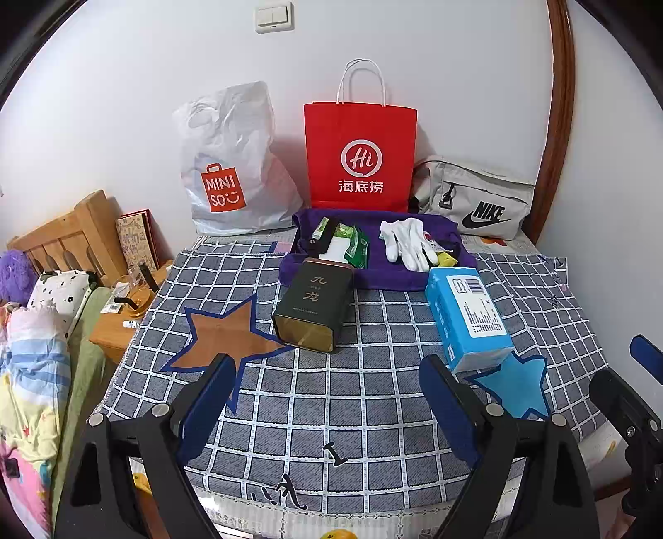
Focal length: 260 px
[request] From where the camera stands, is the red paper bag at (360, 154) or the dark green tin at (315, 305) closer?
[reply] Depth-wise, of the red paper bag at (360, 154) and the dark green tin at (315, 305), the nearer is the dark green tin.
[request] From where the camera stands, is the white Miniso bag at (231, 165) or the blue tissue pack at (468, 318) closer?
[reply] Depth-wise, of the white Miniso bag at (231, 165) and the blue tissue pack at (468, 318), the nearer is the blue tissue pack.
[request] From where the camera stands, is the purple cloth tray at (373, 281) or the grey Nike pouch at (476, 199) closer?
[reply] Depth-wise, of the purple cloth tray at (373, 281) and the grey Nike pouch at (476, 199), the nearer is the purple cloth tray.
[request] From where the camera stands, is pixel (158, 103) or pixel (274, 401) closer?
[reply] Depth-wise, of pixel (158, 103) and pixel (274, 401), the nearer is pixel (274, 401).
[request] From where the camera stands, is pixel (378, 492) or pixel (380, 367) closer?
[reply] Depth-wise, of pixel (378, 492) and pixel (380, 367), the nearer is pixel (378, 492).
[request] Can you tell how far pixel (188, 277) is from the camera (cm)?
[reply] Pixel (188, 277) sits 44.3 centimeters from the camera.
[request] Pixel (227, 217) is how far from the camera (cm)?
[reply] The estimated depth of pixel (227, 217) from the camera is 49.6 centimeters.
[request] What depth does the camera see pixel (274, 144) at (cm)?
[reply] Pixel (274, 144) appears at a camera distance of 55.9 centimeters.
